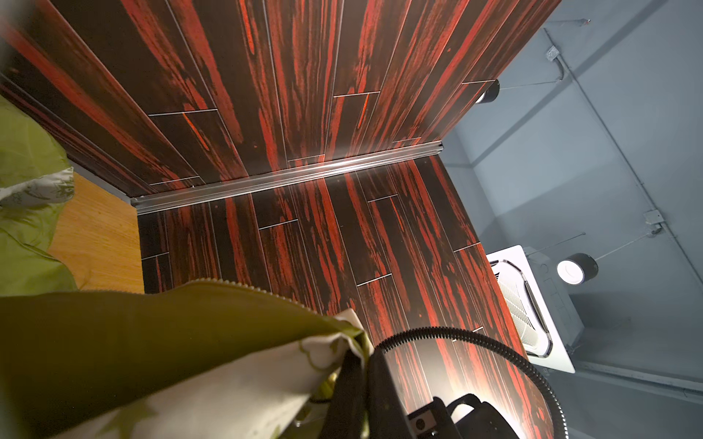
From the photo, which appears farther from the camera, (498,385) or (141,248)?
(498,385)

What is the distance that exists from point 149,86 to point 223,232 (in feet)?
1.220

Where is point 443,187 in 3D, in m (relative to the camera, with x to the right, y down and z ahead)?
(0.286, -0.121, 0.875)

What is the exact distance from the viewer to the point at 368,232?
76.8cm

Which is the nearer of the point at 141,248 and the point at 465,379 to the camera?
the point at 141,248

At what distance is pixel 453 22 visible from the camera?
0.449 meters

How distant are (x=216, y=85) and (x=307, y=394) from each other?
19.11 inches

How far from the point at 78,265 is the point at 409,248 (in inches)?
28.30

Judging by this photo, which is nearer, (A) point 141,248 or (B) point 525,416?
(A) point 141,248

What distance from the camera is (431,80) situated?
0.575 metres

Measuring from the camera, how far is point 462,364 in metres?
0.717

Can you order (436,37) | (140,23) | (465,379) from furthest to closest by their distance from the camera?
1. (465,379)
2. (436,37)
3. (140,23)

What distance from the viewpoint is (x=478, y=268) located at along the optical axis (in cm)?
80.9

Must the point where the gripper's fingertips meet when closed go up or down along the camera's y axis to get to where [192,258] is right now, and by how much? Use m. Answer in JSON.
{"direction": "down", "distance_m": 0.033}

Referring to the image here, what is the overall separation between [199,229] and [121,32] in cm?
45.0

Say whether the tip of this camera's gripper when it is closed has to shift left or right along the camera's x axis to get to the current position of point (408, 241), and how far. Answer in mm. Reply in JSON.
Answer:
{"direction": "right", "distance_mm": 146}

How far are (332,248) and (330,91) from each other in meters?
0.394

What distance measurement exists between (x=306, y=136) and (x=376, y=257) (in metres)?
0.377

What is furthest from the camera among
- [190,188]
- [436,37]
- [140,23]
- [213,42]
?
[190,188]

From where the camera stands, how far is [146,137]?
46.8cm

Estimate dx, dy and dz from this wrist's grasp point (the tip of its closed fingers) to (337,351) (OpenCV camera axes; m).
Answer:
(-0.009, -0.007, -0.003)

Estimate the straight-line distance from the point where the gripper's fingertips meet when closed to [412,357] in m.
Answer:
0.682

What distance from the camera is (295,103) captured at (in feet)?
1.671

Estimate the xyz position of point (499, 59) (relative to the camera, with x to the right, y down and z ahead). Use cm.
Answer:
(32.4, -36.6, 58.6)

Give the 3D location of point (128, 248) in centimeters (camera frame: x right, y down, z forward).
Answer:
(-51.0, 5.0, 53.5)

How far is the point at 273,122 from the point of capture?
21.25 inches

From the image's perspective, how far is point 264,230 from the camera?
70.2 cm
